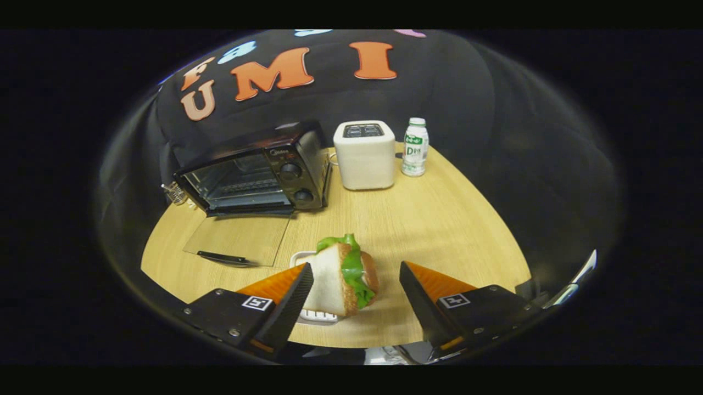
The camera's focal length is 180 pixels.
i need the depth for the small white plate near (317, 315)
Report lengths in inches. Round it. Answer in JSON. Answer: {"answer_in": 9}
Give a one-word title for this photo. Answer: Sandwich
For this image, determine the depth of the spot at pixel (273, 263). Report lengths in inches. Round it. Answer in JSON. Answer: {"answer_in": 11}
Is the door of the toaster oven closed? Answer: No, the oven door is open.
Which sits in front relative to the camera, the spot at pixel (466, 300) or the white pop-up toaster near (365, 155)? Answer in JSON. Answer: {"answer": "spot at pixel (466, 300)"}
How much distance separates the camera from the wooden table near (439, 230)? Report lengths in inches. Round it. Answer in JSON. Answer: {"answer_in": 12}
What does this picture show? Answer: A two-jawed gripper reaches toward a sandwich on a wooden table, with a black toaster oven, a white toaster and a white-and-green bottle behind it.
